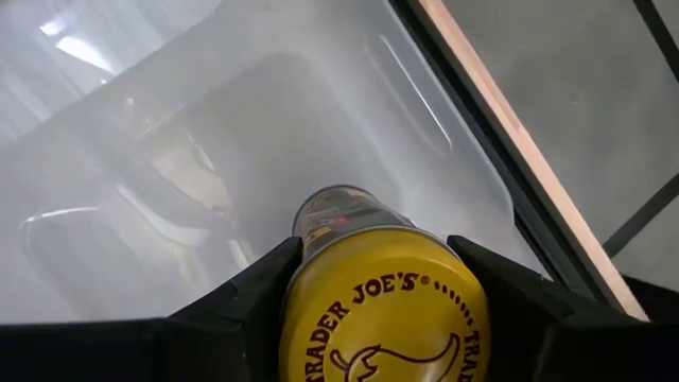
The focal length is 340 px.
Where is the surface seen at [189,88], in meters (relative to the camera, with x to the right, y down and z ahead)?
(-0.083, -0.055, 0.181)

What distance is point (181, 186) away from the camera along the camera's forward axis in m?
0.18

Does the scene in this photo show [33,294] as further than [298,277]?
Yes

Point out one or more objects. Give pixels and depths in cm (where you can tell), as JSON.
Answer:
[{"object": "clear tray", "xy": [213, 139]}, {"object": "yellow-lidded jar", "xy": [384, 309], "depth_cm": 6.7}]

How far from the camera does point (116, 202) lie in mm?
176

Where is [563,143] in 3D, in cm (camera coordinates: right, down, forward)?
(65.2, -14.6, 102.5)

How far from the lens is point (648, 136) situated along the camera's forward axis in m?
1.12

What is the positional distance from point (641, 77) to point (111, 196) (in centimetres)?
144.2

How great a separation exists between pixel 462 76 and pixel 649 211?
1324 millimetres

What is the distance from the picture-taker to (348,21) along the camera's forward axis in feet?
0.64

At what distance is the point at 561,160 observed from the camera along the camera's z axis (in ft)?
3.37

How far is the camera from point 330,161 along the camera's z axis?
19.8cm

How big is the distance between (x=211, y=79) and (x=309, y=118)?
0.06 m

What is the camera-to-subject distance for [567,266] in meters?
0.22

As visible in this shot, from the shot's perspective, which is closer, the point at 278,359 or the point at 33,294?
the point at 278,359

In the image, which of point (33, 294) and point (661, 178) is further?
point (661, 178)

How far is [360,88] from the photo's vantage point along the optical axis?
0.20 metres

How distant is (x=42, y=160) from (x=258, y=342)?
174 millimetres
